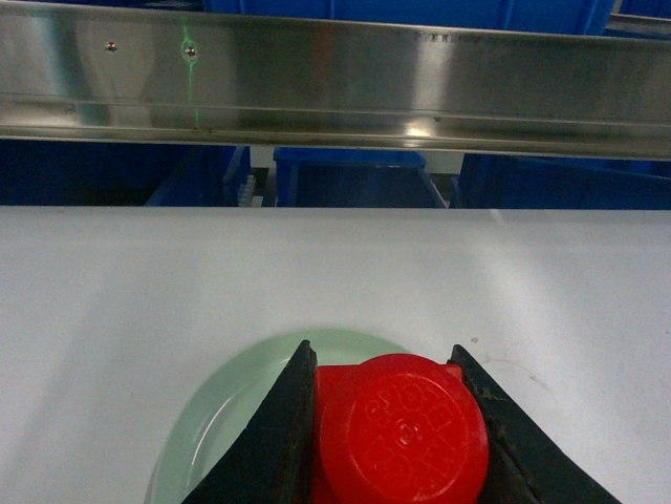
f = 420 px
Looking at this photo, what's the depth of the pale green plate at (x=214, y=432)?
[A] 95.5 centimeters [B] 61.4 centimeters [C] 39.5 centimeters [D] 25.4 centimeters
[D]
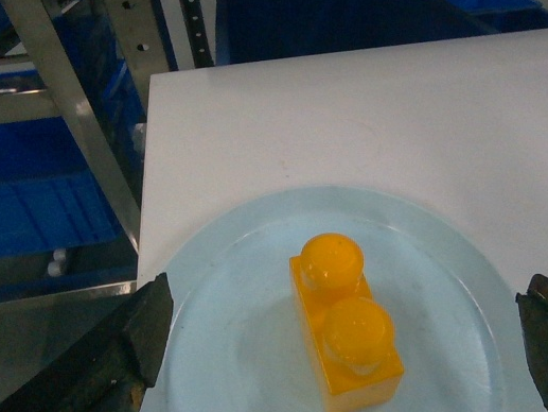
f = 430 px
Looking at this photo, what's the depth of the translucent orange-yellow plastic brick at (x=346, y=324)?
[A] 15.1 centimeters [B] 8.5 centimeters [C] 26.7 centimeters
[A]
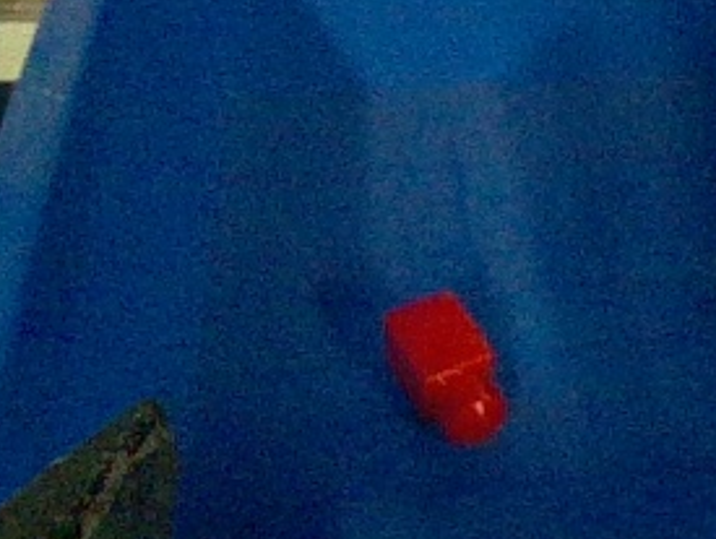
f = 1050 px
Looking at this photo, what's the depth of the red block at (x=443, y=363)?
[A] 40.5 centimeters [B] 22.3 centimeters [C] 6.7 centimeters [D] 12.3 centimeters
[A]
